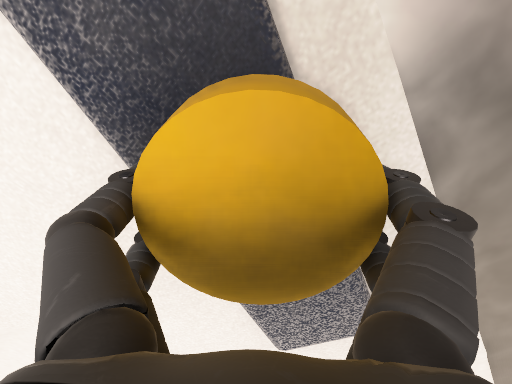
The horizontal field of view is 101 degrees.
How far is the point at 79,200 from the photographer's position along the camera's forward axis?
0.581ft

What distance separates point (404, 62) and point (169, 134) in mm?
141

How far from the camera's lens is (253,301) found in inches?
4.04

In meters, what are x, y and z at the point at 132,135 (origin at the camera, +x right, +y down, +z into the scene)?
(-0.072, -0.033, 0.124)

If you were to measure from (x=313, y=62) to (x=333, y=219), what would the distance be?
100mm

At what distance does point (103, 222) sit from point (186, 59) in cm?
8.5

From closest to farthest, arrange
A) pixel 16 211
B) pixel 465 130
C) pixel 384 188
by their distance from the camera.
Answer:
pixel 384 188
pixel 465 130
pixel 16 211

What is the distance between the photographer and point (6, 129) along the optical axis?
0.493ft

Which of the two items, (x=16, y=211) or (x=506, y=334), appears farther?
(x=506, y=334)

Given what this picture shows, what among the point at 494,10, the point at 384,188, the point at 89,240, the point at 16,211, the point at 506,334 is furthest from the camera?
the point at 506,334

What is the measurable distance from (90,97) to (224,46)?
7.8 cm

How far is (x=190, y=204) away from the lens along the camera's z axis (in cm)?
7.5

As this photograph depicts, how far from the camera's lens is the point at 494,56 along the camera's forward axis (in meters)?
0.123

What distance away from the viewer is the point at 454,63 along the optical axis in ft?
0.409

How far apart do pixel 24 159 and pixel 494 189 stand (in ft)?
1.183

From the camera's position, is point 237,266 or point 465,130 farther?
point 465,130

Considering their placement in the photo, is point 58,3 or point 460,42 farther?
point 460,42

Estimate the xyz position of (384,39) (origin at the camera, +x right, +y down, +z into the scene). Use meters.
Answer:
(0.072, -0.086, 0.119)

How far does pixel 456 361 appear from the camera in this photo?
1.35 inches

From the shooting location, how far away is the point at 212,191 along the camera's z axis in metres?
0.072

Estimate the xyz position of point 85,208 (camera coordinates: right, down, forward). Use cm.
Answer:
(-6.2, 0.6, 7.7)

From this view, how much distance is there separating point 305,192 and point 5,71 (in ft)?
0.655

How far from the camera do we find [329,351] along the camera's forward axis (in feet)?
0.933
